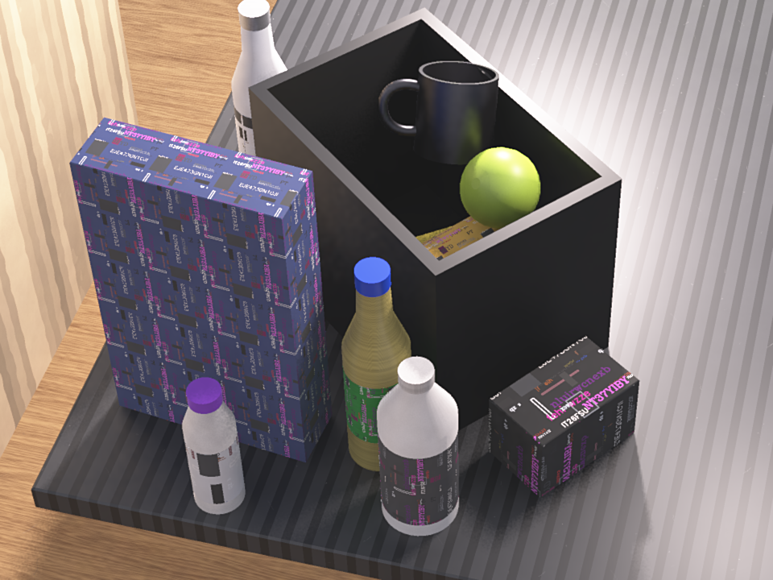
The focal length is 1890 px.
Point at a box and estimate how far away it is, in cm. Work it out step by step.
Location: (207, 280)
Opposite edges: (97, 298), (320, 280)
Span in the image = √((320 − 97)² + (298 − 280)²) = 224 px
Physical span ≈ 20.6 cm
Depth = focal length × physical span ÷ span in the image = 1890 × 20.6 ÷ 224 = 173.8 cm
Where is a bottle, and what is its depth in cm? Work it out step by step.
Location: (370, 358)
Opposite edges: (343, 365), (400, 362)
Span in the image = √((400 − 343)² + (365 − 362)²) = 57 px
Physical span ≈ 5.0 cm
Depth = focal length × physical span ÷ span in the image = 1890 × 5.0 ÷ 57 = 165.8 cm
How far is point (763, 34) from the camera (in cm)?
212.4
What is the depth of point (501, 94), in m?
1.741
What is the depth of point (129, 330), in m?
1.683
